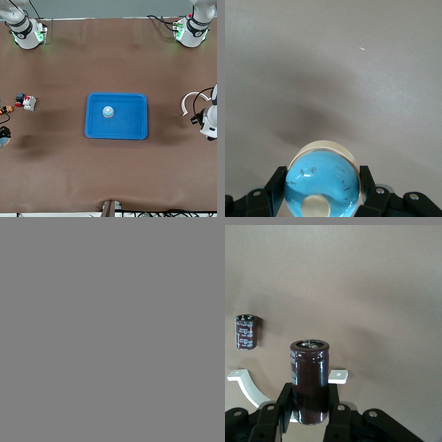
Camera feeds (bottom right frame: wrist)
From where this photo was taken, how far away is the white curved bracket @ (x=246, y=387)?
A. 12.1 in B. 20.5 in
A
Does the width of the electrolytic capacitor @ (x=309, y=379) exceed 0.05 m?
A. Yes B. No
B
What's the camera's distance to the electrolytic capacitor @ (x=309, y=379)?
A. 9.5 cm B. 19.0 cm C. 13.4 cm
C
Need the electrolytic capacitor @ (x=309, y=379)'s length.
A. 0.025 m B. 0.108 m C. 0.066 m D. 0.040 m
C
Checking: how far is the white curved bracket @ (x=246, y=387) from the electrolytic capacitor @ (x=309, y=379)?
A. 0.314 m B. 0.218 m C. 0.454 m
B
